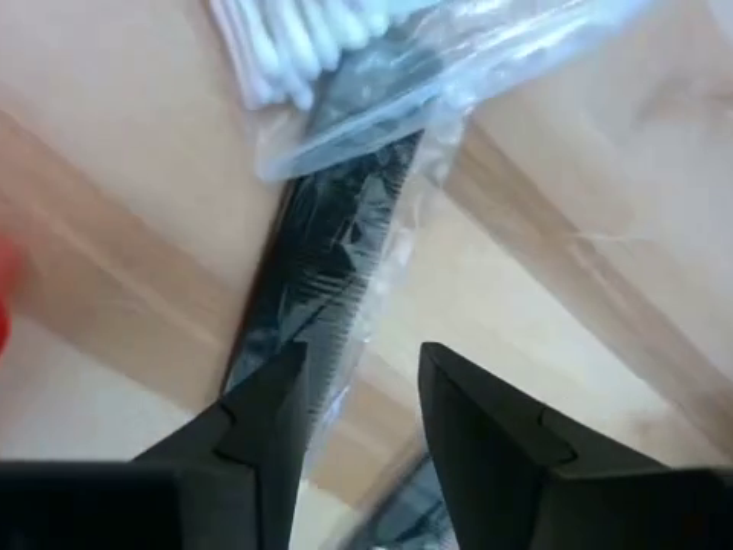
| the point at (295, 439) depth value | 9 centimeters. |
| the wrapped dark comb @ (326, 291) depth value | 13 centimeters. |
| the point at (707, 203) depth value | 16 centimeters. |
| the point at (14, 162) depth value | 10 centimeters. |
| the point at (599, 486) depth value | 5 centimeters. |
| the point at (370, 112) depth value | 12 centimeters. |
